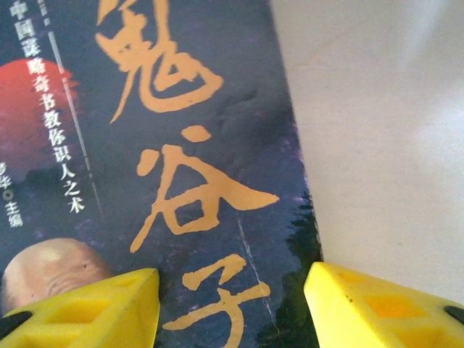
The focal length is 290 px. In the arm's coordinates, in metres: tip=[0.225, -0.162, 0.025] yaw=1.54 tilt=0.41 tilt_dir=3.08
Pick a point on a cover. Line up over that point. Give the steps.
Cover: pixel (150, 145)
Spot straight below the gripper: (237, 279)
Error right in the picture ≈ -0.027 m
Error up in the picture ≈ 0.044 m
Picture right, in the arm's axes = (cos(yaw), sin(yaw)) = (cos(1.54), sin(1.54)) = (0.031, 1.000)
Picture up, in the arm's axes = (-sin(yaw), cos(yaw)) = (-1.000, 0.031)
Move = error right · picture right + error up · picture up = -0.027 · (0.031, 1.000) + 0.044 · (-1.000, 0.031) = (-0.045, -0.026) m
Goal = tip + move = (0.225, -0.162) + (-0.045, -0.026) = (0.180, -0.188) m
Distance to move = √((-0.045)² + (-0.026)²) = 0.052 m
Lined up to begin with (within 0.02 m)? 0.052 ≥ 0.02, so no
